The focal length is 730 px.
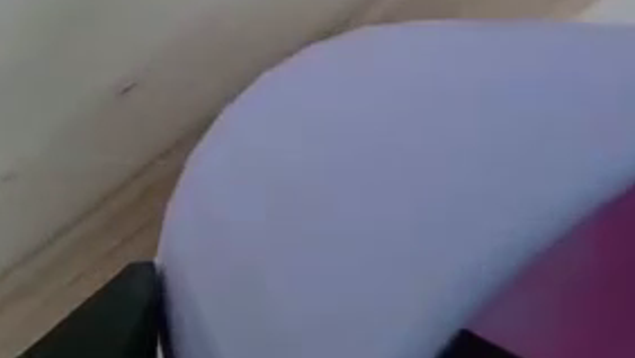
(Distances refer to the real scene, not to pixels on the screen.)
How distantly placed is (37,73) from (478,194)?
80 millimetres

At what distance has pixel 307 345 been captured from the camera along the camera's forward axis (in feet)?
0.226

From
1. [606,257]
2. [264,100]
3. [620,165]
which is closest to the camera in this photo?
[620,165]

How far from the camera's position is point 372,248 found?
0.232ft

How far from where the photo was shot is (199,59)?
0.410 ft

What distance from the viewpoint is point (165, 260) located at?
107 millimetres

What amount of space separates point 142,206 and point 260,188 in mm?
41

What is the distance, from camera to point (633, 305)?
14.6cm

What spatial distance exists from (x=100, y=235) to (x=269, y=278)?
2.24 inches

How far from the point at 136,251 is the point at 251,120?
1.39 inches

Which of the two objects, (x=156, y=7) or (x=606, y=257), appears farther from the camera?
(x=606, y=257)

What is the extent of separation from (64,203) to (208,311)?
49mm

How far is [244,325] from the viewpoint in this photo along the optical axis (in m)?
0.079

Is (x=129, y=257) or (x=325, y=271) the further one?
(x=129, y=257)

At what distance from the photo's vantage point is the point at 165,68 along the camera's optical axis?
12.3 cm

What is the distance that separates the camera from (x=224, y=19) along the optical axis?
12.5 cm

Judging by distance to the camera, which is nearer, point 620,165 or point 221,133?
point 620,165

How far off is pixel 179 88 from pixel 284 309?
0.202 feet

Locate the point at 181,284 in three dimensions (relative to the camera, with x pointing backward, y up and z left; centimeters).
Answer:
(-9.7, -1.4, 1.8)

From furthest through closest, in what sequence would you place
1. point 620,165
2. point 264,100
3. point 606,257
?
point 606,257
point 264,100
point 620,165

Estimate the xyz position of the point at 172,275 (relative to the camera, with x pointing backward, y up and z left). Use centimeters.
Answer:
(-10.2, -1.4, 2.1)

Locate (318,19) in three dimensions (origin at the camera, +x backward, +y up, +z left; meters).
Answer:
(-0.130, 0.028, 0.000)

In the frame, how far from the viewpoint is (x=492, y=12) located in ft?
0.460
